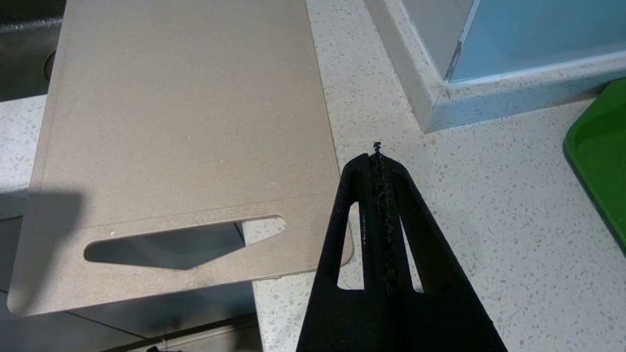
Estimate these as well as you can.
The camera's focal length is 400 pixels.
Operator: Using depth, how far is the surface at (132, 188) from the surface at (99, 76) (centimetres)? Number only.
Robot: 13.4
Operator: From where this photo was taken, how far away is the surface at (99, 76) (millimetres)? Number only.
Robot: 393
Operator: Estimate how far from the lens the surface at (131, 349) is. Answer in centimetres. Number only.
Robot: 95.0
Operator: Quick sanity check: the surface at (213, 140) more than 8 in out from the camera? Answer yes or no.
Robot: Yes.
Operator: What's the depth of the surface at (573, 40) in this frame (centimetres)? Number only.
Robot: 31.1
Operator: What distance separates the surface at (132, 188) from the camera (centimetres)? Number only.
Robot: 33.2
